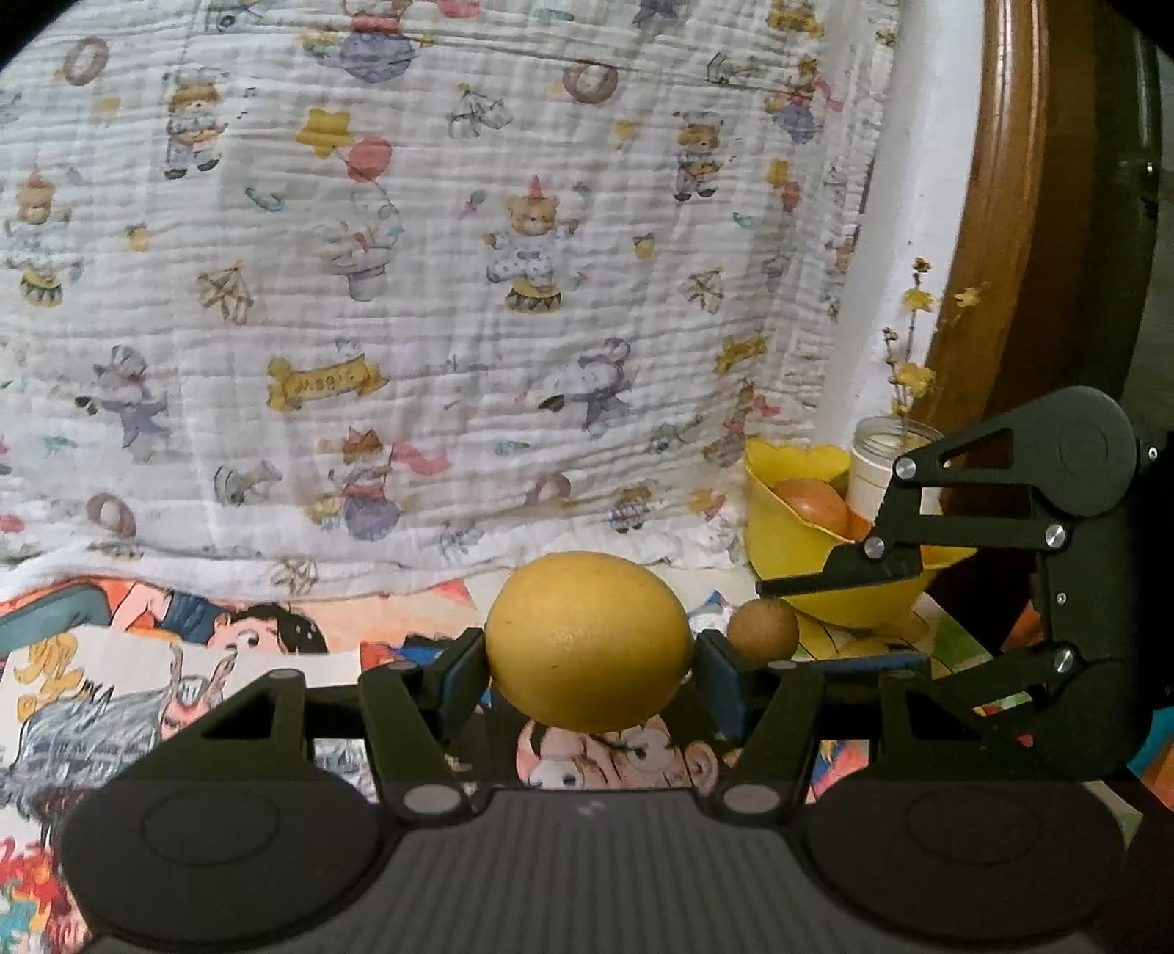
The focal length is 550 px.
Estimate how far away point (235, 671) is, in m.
0.26
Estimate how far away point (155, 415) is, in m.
0.24
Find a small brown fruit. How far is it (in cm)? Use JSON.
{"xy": [764, 628], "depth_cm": 18.2}
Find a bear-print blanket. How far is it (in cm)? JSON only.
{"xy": [441, 293], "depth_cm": 28.9}
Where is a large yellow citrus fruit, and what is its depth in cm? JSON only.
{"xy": [588, 643], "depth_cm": 13.5}
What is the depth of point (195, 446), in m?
0.26
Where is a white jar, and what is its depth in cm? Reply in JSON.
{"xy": [881, 461], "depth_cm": 36.3}
